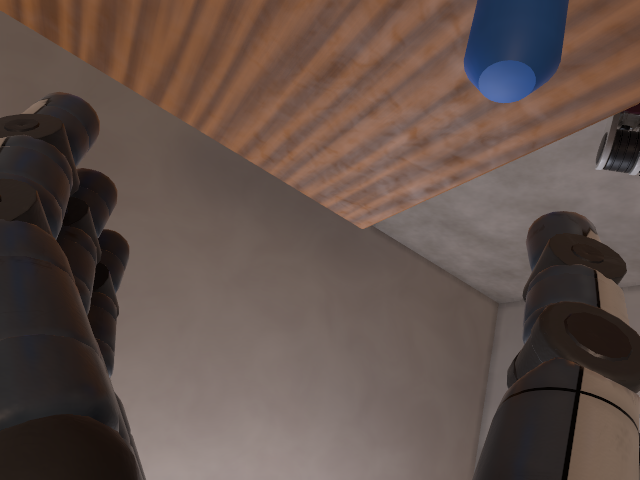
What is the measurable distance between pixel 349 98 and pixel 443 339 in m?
2.25

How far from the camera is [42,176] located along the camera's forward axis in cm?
8.2

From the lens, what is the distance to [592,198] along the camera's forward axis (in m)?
1.74

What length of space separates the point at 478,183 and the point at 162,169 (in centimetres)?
146.3

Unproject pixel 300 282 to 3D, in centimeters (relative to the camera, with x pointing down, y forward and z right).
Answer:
(22.2, 220.3, -10.2)

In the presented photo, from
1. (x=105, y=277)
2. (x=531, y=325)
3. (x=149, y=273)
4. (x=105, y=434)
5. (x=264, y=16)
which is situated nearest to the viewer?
(x=105, y=434)

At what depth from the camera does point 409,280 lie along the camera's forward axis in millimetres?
2566

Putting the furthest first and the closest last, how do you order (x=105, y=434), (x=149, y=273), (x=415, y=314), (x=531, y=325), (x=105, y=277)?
(x=415, y=314) > (x=149, y=273) > (x=105, y=277) > (x=531, y=325) > (x=105, y=434)

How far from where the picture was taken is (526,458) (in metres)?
0.07

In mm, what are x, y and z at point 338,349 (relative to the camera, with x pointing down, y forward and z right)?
(577, 2217, 97)

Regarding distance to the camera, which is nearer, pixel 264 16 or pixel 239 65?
pixel 264 16

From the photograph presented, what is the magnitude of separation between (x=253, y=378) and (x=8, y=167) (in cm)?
201.4

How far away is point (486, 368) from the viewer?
8.867 feet

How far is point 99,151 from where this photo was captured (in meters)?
1.87

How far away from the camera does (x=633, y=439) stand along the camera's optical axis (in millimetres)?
72

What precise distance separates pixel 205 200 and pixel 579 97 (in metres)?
1.78

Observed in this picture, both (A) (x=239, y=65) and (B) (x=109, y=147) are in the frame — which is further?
(B) (x=109, y=147)

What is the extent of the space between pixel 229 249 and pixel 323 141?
4.664 ft

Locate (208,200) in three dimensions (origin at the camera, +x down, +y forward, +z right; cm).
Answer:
(-19.4, 206.5, -54.7)

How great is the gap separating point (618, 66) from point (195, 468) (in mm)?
1927

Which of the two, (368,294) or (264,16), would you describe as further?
(368,294)

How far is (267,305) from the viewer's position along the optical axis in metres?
2.08

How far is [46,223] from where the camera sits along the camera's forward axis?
75 mm
